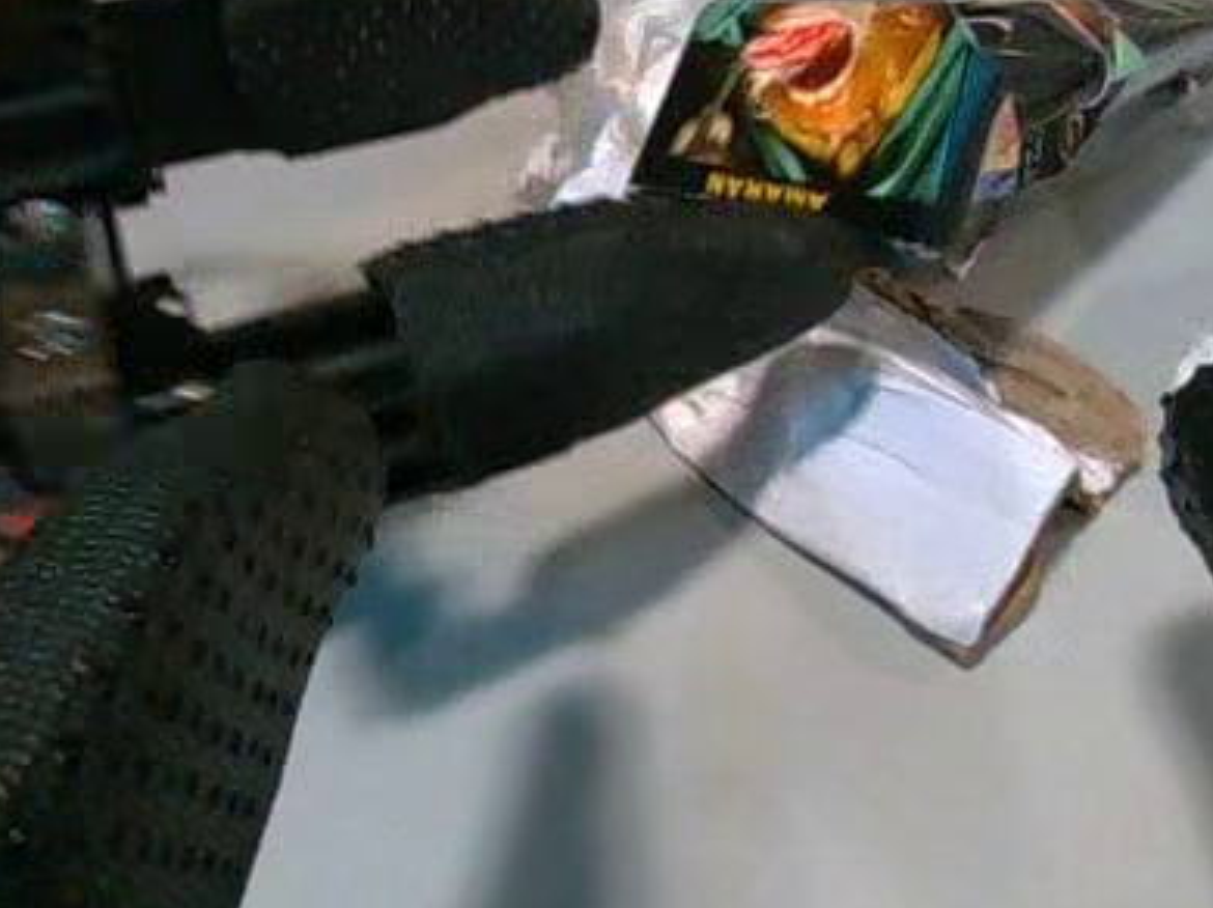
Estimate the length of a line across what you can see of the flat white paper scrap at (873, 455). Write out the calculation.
Actual span ≈ 3.1 cm
Edge pixels: (804, 556), (947, 348)
Span in pixels = sqrt((947 - 804)^2 + (556 - 348)^2) = 252 px
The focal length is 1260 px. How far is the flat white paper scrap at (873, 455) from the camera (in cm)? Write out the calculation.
Distance from the camera = focal length * actual span / span in pixels = 1260 * 3.1 / 252 = 15.5 cm
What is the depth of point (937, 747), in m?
0.135
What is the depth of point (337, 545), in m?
0.092
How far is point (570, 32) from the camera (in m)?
0.190
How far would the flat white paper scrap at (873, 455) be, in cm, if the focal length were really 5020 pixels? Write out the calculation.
Distance from the camera = focal length * actual span / span in pixels = 5020 * 3.1 / 252 = 61.8 cm
